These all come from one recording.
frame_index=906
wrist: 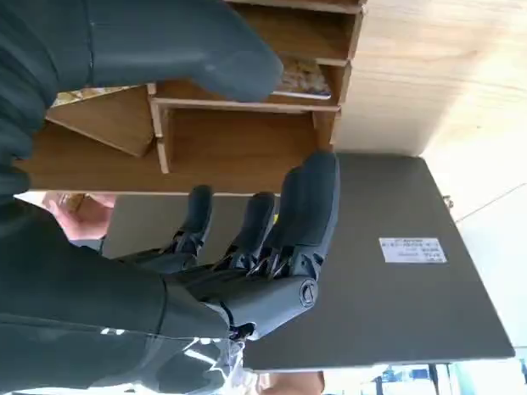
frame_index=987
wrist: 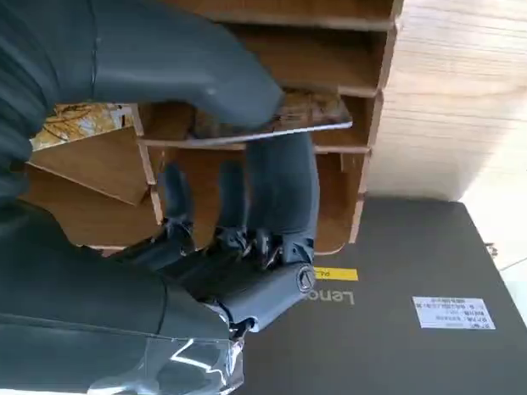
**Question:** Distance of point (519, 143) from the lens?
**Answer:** 13.2in.

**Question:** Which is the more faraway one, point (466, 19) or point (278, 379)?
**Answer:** Point (278, 379).

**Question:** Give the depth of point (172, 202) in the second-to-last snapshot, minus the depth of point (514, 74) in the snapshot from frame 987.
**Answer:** 4.8in.

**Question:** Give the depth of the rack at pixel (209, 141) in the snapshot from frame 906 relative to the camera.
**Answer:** 10.0in.

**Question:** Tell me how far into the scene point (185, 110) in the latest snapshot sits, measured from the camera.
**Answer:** 7.0in.

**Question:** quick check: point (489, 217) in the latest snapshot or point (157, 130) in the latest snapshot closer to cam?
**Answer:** Point (157, 130) in the latest snapshot.

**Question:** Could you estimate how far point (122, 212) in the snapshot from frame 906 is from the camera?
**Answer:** 14.6in.

